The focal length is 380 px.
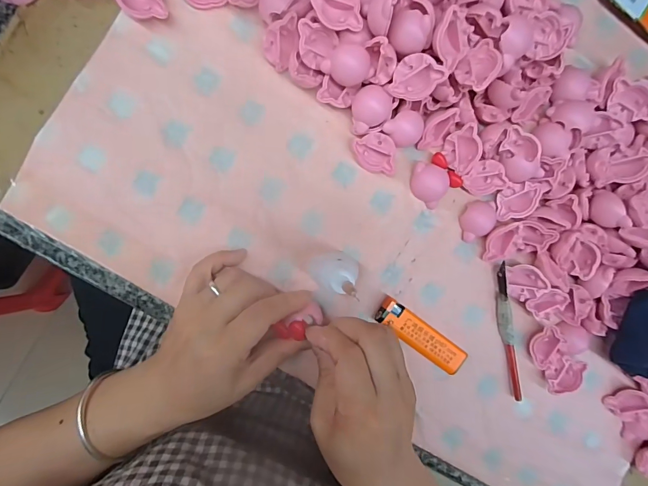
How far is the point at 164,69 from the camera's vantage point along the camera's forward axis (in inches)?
10.48

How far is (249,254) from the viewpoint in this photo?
288 mm

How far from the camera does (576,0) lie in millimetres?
317

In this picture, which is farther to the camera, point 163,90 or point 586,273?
point 586,273

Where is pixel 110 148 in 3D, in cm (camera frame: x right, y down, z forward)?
(-15.2, -6.8, 26.4)

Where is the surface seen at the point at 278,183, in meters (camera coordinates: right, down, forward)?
(-0.035, -0.045, 0.287)

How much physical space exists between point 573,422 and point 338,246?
0.261 m

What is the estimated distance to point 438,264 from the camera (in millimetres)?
312

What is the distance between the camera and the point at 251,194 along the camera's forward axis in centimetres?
28.4

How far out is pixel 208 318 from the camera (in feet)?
0.792

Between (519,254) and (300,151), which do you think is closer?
(300,151)

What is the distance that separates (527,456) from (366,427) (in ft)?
0.678

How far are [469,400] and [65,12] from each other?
427 millimetres

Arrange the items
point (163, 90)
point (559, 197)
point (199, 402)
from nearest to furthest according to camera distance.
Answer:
point (199, 402) < point (163, 90) < point (559, 197)

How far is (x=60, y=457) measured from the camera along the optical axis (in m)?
0.240

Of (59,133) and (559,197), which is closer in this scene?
(59,133)

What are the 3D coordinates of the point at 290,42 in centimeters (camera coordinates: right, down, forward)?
(-2.5, -14.4, 27.1)

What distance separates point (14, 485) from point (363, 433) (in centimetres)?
21.6

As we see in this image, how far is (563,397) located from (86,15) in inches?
18.99

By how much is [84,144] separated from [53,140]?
2.0cm

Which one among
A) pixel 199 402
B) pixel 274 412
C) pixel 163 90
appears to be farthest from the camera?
pixel 274 412

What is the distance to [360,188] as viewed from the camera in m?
0.297

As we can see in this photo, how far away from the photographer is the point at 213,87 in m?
0.275
